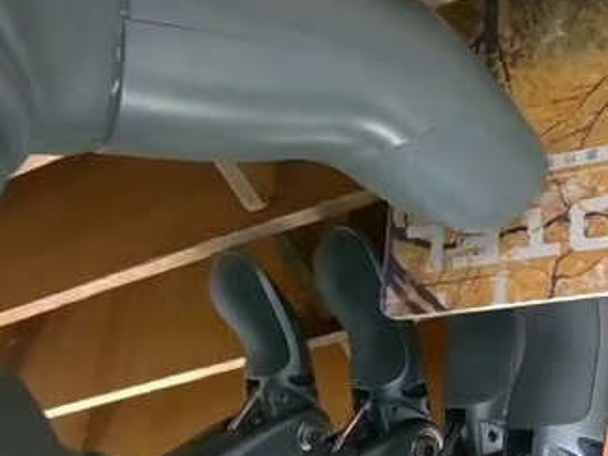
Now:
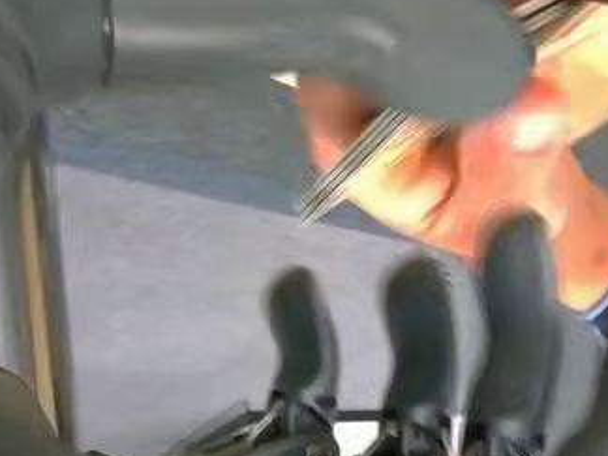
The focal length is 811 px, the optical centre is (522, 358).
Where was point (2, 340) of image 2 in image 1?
out of view
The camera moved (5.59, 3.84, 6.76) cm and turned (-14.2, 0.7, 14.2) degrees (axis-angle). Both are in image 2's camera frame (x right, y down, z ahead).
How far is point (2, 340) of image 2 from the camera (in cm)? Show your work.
Same point in image 1: out of view, so can't triangulate
Depth by eye ≈ 80.1 cm
